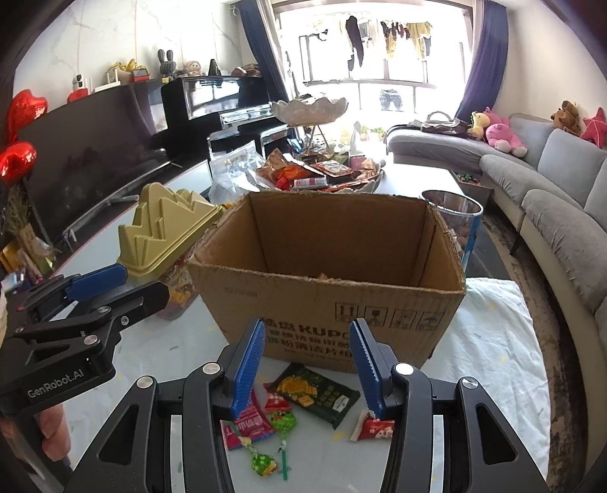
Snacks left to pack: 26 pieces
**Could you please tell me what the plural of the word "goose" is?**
Geese

**Check if the small red wrapper at (374,426) is closer to camera than the glossy dark green packet at (316,392). True or false?**
true

**What's the range from the camera to the pale worktop at (497,341)?**
It's roughly 9.0 inches from the lens.

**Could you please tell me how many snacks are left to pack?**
There are 26 pieces left to pack.

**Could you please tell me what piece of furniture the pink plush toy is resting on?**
On the grey sofa

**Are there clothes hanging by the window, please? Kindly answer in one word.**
Yes

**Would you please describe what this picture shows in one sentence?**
Black gripper arms with blue tips reach towards an open cardboard box and some small wrapped snacks on a pale table in a bright living room.

**If I'm looking through this camera, how far away is the open box at (326,296)?**
Roughly 6.3 inches from the viewpoint.

**Is pixel (295,409) nearer the camera than pixel (370,168) is? True or false?**
true

